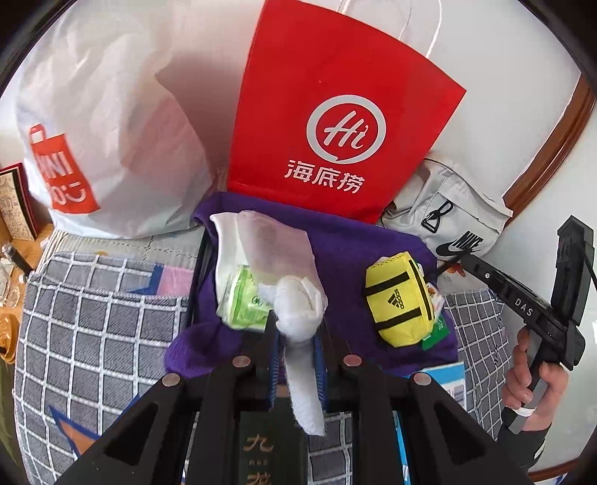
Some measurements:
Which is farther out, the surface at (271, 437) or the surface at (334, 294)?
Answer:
surface at (334, 294)
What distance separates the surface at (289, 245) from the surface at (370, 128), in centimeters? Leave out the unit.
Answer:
15.6
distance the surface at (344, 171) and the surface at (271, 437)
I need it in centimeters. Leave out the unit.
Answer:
27.3
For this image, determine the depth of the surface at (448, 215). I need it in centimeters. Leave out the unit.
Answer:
31.5
